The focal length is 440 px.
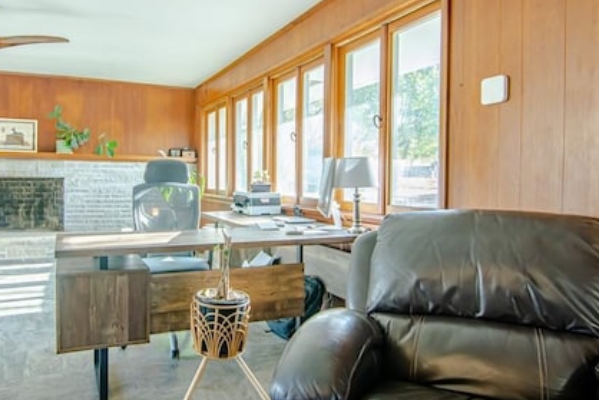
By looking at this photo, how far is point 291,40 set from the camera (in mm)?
3940

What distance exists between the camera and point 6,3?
320 centimetres

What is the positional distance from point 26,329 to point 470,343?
2.91 m

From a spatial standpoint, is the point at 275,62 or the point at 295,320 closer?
the point at 295,320

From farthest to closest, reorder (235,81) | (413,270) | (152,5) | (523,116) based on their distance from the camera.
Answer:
(235,81) > (152,5) > (523,116) > (413,270)

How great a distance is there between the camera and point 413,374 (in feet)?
5.20

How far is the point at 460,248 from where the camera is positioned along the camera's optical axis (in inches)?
66.8

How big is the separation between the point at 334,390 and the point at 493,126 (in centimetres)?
151

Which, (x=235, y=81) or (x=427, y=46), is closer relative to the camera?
(x=427, y=46)

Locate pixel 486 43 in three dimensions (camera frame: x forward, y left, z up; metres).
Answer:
(2.24, -0.87, 0.74)

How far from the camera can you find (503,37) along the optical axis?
2.15 m

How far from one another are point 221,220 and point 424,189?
1.67 m

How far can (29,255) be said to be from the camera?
524 centimetres

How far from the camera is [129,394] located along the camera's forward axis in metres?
2.16

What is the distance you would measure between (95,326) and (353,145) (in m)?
2.16

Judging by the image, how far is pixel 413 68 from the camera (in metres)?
2.79

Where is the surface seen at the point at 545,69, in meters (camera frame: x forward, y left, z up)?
(2.00, -1.00, 0.55)

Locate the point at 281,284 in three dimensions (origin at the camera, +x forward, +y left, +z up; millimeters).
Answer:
(2567, 116, -481)

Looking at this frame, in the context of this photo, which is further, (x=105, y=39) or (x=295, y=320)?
(x=105, y=39)

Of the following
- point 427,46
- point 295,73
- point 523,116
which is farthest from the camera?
point 295,73

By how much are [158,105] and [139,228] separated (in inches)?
158

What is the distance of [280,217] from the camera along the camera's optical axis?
3.67 meters

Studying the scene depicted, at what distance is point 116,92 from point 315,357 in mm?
6125
